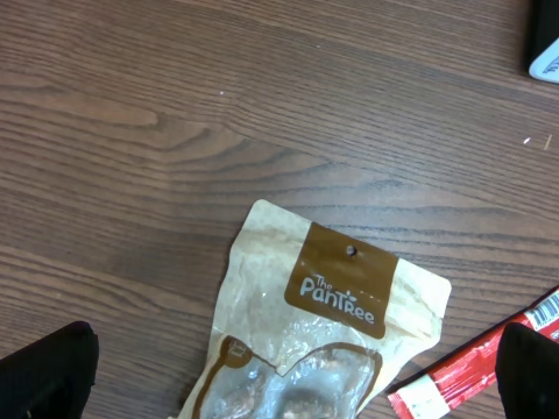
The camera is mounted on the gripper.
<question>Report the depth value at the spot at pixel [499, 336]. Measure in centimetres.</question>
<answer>~26.7 centimetres.</answer>
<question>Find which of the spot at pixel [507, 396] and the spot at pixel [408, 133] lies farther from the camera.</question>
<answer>The spot at pixel [408, 133].</answer>
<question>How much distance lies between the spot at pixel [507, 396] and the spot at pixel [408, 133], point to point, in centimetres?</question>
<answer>~23.2 centimetres.</answer>
